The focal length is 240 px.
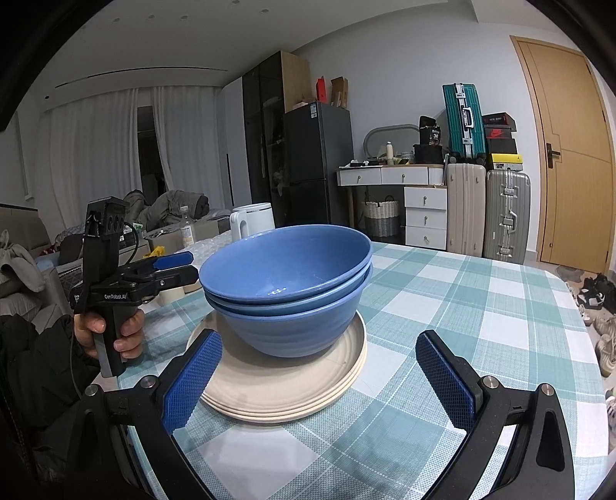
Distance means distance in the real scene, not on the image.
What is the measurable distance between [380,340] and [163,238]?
1233 mm

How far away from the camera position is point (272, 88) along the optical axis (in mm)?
2165

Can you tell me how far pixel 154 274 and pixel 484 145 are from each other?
1.89m

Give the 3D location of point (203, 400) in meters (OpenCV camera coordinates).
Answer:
(-0.117, 0.135, 0.188)

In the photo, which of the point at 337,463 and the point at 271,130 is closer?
the point at 337,463

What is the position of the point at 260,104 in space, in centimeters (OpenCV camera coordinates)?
(-73.2, -201.0, 235.8)

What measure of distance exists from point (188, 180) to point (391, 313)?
3493 millimetres

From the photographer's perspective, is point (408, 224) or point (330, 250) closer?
point (330, 250)

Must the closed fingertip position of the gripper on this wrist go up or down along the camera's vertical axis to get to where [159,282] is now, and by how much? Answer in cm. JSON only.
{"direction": "up", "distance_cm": 2.2}

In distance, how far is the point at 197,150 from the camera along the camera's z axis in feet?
9.35

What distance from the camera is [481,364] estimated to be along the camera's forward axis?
20.0cm

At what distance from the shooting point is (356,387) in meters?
0.21

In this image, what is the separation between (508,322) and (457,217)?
4.946 feet

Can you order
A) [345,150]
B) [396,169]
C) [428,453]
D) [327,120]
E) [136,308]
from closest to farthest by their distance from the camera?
[428,453], [136,308], [396,169], [327,120], [345,150]

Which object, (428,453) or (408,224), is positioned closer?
(428,453)

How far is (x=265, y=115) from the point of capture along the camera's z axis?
237.9 cm

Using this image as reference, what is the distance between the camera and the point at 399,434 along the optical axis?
14.9cm

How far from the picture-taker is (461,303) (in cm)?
32.3

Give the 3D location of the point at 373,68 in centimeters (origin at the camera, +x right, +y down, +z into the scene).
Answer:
(57.8, -209.7, 179.4)

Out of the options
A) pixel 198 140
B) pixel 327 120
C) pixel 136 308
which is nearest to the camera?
pixel 136 308

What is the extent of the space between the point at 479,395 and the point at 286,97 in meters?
2.85

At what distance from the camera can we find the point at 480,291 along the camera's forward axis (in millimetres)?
348

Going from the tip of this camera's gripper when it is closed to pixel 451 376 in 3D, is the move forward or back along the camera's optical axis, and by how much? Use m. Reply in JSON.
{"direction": "back", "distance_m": 0.056}

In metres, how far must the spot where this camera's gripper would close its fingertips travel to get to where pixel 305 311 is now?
0.03

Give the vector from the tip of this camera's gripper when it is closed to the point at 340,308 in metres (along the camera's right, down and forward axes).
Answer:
(0.015, -0.004, 0.047)

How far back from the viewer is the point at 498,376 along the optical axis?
6.85 inches

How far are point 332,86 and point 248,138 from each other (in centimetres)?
127.1
